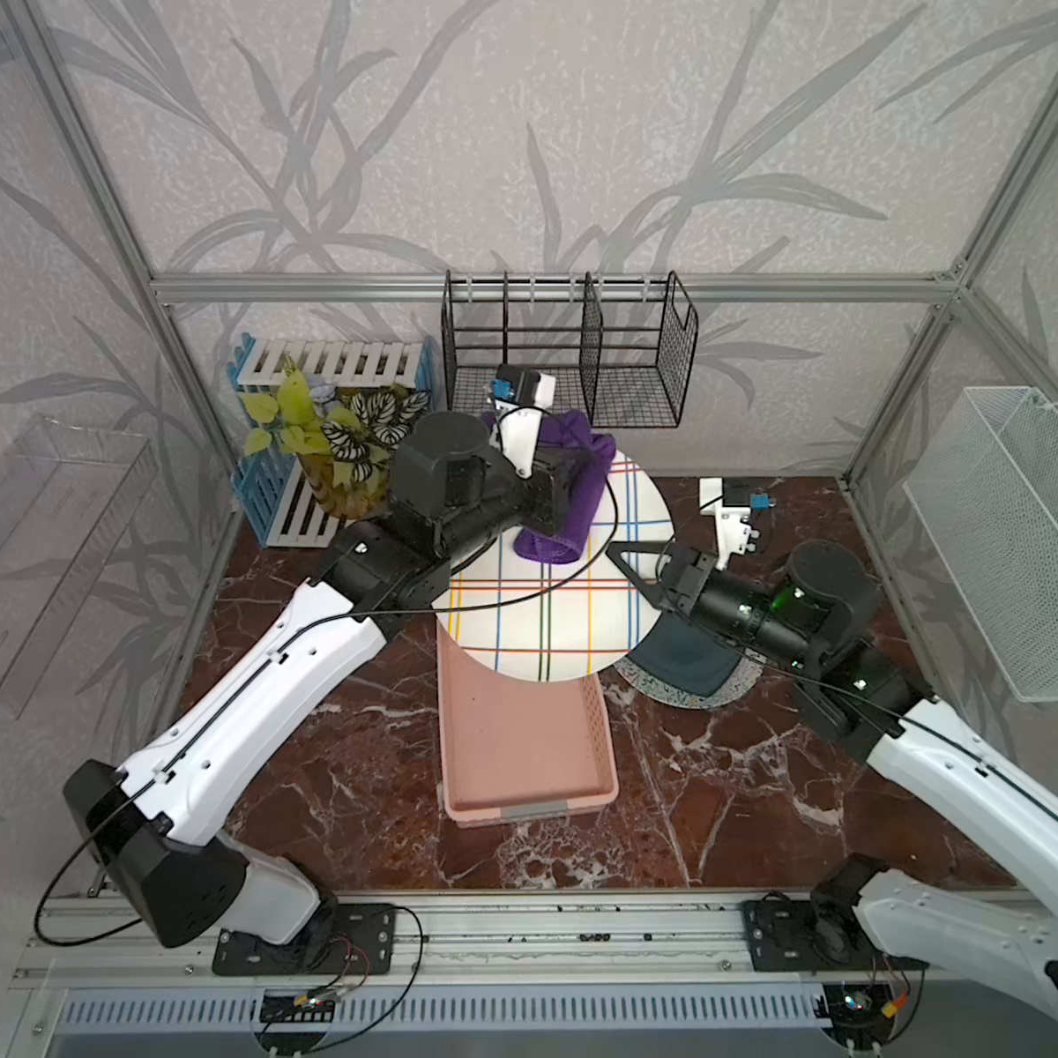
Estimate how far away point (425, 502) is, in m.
0.474
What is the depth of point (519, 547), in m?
0.652
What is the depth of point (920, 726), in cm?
49.1
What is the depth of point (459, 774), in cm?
86.6
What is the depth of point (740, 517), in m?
0.616
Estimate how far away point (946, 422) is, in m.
0.848
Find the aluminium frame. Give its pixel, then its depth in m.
(562, 286), 0.938 m
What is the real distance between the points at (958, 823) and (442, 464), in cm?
46.2
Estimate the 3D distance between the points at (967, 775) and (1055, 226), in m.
0.750
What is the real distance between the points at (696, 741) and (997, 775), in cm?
47.0
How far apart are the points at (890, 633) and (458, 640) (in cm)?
75.8
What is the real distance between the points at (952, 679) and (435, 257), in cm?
101.9
